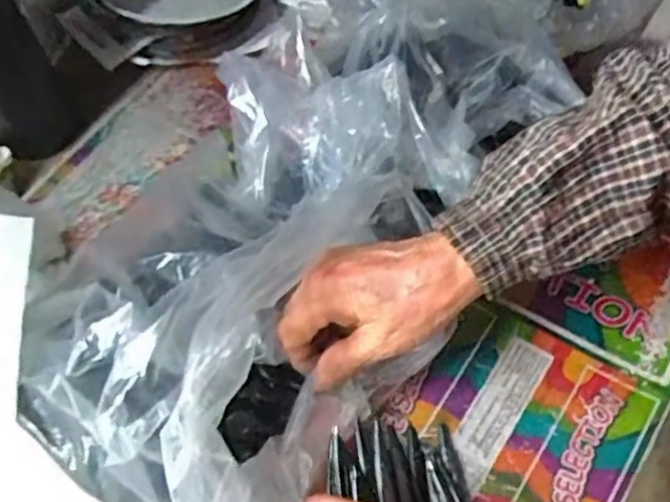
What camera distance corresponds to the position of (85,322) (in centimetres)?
34.9

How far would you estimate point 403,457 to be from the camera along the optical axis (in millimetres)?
394

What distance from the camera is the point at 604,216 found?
1.114 feet

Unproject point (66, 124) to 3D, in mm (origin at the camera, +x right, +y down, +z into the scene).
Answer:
(-215, -100, 572)

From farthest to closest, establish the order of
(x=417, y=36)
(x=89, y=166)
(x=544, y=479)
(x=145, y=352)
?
(x=89, y=166) → (x=417, y=36) → (x=544, y=479) → (x=145, y=352)

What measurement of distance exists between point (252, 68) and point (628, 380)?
32.2cm

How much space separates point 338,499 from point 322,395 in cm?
7.5

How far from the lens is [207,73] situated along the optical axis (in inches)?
23.44

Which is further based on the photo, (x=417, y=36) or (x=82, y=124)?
(x=82, y=124)

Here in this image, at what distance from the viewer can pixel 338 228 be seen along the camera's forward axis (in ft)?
1.318

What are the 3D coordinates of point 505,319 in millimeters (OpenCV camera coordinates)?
(113, 46, 440)

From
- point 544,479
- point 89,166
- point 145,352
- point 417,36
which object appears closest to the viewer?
point 145,352

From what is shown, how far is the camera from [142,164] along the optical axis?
0.539 m

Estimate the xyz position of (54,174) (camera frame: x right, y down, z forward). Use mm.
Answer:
(-216, -57, 544)

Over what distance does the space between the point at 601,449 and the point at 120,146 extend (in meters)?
0.419

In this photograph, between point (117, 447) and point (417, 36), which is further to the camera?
point (417, 36)

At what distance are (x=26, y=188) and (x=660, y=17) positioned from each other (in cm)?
55.3

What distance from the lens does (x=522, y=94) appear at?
0.493m

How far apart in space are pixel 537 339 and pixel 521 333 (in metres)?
0.011

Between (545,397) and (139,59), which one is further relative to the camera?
(139,59)

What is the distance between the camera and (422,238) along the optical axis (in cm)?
36.5

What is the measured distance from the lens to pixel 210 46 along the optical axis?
0.585m

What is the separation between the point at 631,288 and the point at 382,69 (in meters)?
0.221
